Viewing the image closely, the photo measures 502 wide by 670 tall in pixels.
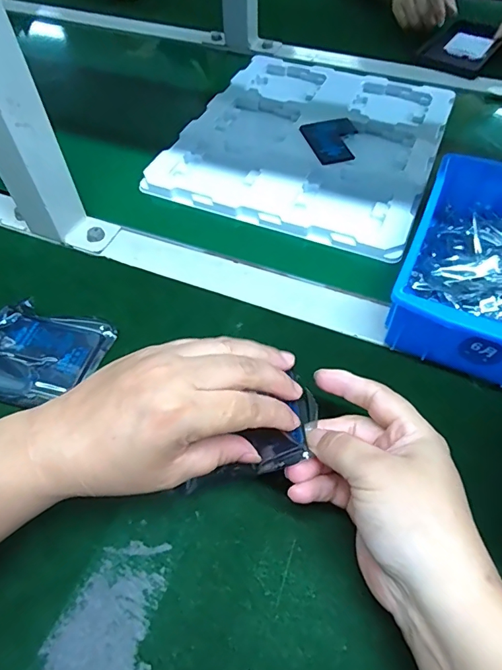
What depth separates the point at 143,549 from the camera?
26.6 cm

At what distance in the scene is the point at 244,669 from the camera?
23.1 centimetres

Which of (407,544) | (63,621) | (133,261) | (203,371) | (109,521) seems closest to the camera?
(407,544)

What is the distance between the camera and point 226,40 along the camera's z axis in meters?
0.680

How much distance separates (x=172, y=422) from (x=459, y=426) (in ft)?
0.769

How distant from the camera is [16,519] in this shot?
0.215 meters

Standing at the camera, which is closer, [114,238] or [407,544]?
[407,544]

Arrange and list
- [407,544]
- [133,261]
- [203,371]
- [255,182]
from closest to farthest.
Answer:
[407,544] → [203,371] → [133,261] → [255,182]

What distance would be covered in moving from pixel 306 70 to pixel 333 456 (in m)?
0.576

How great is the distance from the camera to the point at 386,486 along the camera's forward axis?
0.666 ft

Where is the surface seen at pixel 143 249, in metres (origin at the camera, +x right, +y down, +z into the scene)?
(-0.102, -0.081, 0.420)

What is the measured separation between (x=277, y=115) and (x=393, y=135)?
0.145 meters

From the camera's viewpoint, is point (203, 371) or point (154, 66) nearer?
point (203, 371)

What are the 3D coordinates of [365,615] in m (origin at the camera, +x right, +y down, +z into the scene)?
(0.063, 0.155, 0.244)

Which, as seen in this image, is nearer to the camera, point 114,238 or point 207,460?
point 207,460

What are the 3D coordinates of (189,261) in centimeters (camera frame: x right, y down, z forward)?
(-5.8, -6.8, 41.3)

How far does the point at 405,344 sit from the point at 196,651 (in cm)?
23.8

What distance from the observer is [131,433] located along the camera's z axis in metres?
0.204

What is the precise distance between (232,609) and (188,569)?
3.3 centimetres

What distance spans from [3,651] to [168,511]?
0.107 m

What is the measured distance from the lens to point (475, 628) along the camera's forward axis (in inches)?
6.90

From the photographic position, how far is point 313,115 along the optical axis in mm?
543

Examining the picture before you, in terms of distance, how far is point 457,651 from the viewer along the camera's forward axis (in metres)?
0.177
